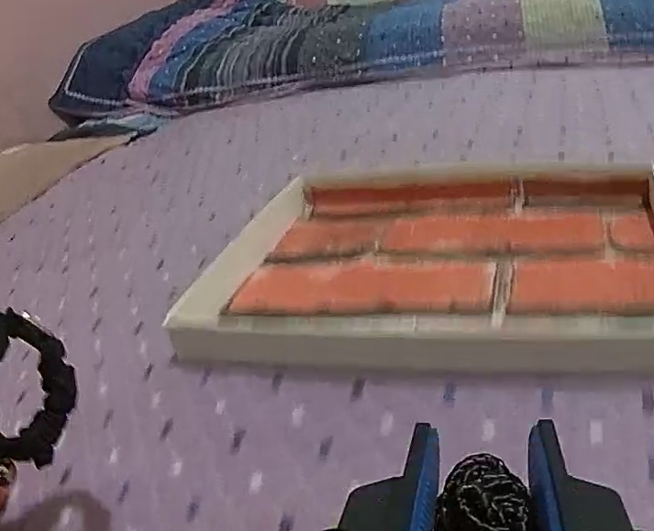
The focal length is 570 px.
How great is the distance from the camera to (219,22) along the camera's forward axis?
1.554 metres

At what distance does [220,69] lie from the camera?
129.6cm

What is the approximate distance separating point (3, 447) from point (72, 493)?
11.0cm

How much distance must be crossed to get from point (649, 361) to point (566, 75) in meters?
0.798

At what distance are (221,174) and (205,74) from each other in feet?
2.140

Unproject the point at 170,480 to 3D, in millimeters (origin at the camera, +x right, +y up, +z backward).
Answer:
(-89, -110, -281)

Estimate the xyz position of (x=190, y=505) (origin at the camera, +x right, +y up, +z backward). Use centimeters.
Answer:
(-7.4, -11.6, -26.1)

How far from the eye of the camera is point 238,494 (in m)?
0.261

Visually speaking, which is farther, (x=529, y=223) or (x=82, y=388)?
(x=529, y=223)

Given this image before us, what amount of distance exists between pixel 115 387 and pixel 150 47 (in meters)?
1.354

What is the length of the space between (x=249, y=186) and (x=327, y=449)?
467mm

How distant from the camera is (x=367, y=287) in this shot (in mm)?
407

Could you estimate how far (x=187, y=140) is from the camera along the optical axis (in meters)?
1.026

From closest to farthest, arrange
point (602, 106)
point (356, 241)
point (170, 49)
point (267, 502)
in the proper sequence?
point (267, 502)
point (356, 241)
point (602, 106)
point (170, 49)

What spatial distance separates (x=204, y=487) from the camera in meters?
0.271

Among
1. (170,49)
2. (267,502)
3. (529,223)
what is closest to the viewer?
(267,502)

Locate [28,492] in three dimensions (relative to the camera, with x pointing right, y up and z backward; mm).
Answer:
(-192, -129, -294)

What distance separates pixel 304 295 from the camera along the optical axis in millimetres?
416

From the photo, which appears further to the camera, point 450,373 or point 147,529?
point 450,373

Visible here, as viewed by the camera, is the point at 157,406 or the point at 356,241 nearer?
the point at 157,406

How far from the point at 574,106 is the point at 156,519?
71.5cm

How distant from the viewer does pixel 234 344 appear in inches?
13.70

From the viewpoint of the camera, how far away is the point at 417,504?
0.086m
